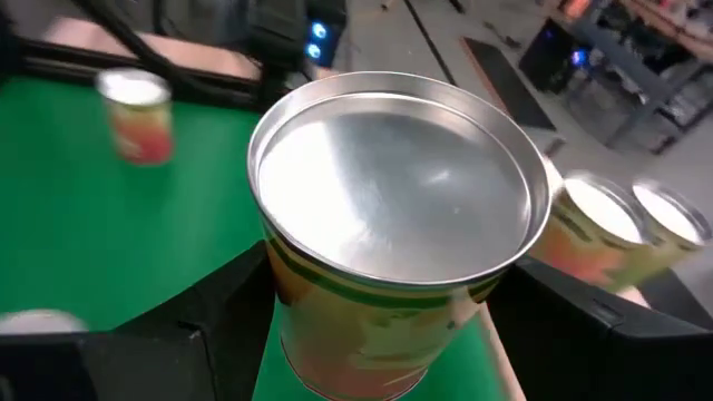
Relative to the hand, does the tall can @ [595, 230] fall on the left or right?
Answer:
right
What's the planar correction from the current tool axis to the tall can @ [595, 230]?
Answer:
right 0.160 m, then down 0.054 m
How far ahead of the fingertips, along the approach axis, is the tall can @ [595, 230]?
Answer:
0.136 m
